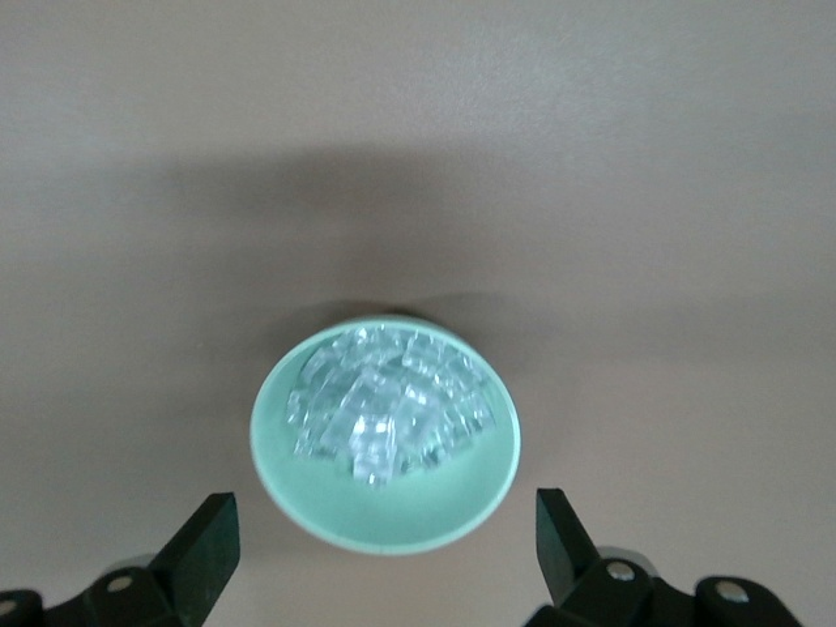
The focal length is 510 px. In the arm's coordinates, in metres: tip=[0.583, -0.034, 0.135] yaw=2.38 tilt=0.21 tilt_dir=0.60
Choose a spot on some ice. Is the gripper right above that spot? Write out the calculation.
Ice: pixel (385, 405)
Going straight down, the gripper lands at: (406, 366)
Gap right in the image ≈ -0.012 m
Gap up in the image ≈ -0.025 m
Image right, in the arm's axes = (cos(yaw), sin(yaw)) = (cos(2.38), sin(2.38)) = (-0.724, 0.690)
Image up, in the arm's axes = (-sin(yaw), cos(yaw)) = (-0.690, -0.724)
Move = gap right · image right + gap up · image up = -0.012 · (-0.724, 0.690) + (-0.025) · (-0.690, -0.724) = (0.026, 0.010) m
Target = tip + move = (0.583, -0.034) + (0.026, 0.010) = (0.609, -0.024) m
Length of the move = √(0.026² + 0.010²) = 0.028 m
Lined up (within 0.02 m)? 0.028 ≥ 0.02, so no
